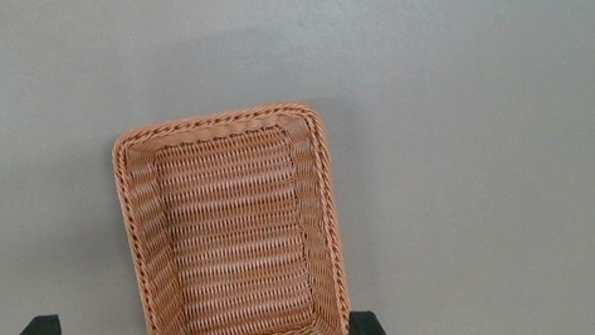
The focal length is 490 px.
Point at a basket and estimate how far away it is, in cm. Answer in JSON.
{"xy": [225, 193], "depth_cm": 62.0}
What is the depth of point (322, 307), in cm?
62.9
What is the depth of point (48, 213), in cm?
63.4
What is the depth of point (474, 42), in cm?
59.1
